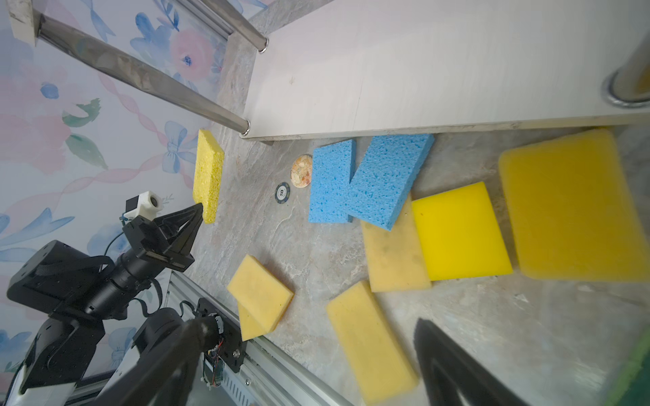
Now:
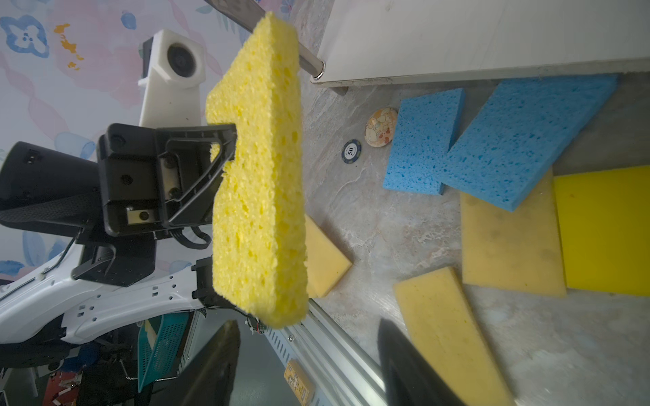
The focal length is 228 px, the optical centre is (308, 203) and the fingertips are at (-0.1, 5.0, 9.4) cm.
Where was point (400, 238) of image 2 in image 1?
[327, 263]
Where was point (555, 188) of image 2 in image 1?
[413, 209]
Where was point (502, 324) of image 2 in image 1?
[403, 319]
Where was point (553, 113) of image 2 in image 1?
[402, 157]
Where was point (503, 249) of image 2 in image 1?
[391, 260]
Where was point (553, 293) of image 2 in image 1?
[425, 287]
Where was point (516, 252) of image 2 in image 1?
[399, 260]
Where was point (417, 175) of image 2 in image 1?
[331, 209]
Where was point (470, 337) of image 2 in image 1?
[383, 336]
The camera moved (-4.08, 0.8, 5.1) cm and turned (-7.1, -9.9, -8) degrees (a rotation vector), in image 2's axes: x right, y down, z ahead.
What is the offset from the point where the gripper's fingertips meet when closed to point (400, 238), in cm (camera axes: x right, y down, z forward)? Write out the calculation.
In image 1: (327, 263)
Lens distortion: small
Without the rotation = (327, 263) rotated by (7.1, 9.9, 8) degrees = (360, 240)
Disparity in x = 360 - 400 = -40 px
Pixels from centre = 360 - 308 = 52 px
Depth = (focal length · move right - pixels from centre · move ahead) / disparity = (228 · (-4.08) - 52 · 5.1) / (-40) = (-930.24 - 265.2) / (-40) = -1195.44 / (-40) = 29.9 cm
Right of the camera ≈ 12.2 cm
Down from the camera ≈ 4.3 cm
From the fingertips = (right, down, depth) - fingertips = (12.2, 4.3, 29.9) - (-0.1, 5.0, 9.4) = (12.3, -0.7, 20.5) cm
If I closed now, would that point be between the fingertips? no
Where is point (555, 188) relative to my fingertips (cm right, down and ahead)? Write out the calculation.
In image 1: (413, 209)
Lens distortion: small
Without the rotation = (413, 209) rotated by (7.1, 9.9, 8) degrees = (465, 199)
Disparity in x = 465 - 555 = -90 px
Pixels from centre = 465 - 308 = 157 px
Depth = (focal length · move right - pixels from centre · move ahead) / disparity = (228 · (-4.08) - 157 · 5.1) / (-90) = (-930.24 - 800.7) / (-90) = -1730.94 / (-90) = 19.2 cm
Right of the camera ≈ 21.0 cm
Down from the camera ≈ -1.2 cm
From the fingertips = (right, down, depth) - fingertips = (21.0, -1.2, 19.2) - (-0.1, 5.0, 9.4) = (21.1, -6.2, 9.8) cm
If I closed now, would that point be between the fingertips? no
